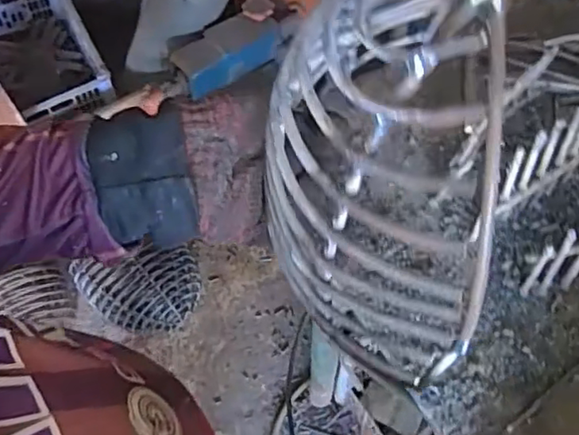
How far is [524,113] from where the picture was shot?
23.18 inches

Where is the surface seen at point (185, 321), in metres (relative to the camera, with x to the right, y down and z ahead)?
(-0.238, 0.240, 1.413)

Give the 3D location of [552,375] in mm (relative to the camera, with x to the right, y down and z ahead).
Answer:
(203, 122, 455)

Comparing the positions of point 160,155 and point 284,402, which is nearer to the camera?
point 160,155

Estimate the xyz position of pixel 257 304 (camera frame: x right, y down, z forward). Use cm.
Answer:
(-7.4, 20.5, 143.9)

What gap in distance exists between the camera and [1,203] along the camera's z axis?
342mm

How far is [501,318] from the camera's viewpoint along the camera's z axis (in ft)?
1.57

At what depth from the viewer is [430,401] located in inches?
17.47

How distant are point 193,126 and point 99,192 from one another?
2.47 inches

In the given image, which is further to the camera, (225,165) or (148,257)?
(148,257)

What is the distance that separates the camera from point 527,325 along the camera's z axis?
47.4 centimetres

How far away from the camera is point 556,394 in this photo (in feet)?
1.47

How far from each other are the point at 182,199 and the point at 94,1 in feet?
5.73

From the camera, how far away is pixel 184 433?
366 mm

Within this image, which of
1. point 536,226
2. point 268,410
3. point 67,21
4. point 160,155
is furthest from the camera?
point 67,21

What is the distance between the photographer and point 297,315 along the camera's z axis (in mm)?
1415

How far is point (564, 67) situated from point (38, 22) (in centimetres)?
148.9

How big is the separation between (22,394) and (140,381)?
7.9 cm

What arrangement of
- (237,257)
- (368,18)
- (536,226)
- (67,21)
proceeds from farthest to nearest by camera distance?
(67,21)
(237,257)
(536,226)
(368,18)

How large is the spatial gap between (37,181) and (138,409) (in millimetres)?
138

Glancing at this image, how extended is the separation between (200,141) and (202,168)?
0.01 meters

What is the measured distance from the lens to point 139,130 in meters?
0.34

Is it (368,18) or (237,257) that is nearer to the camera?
(368,18)
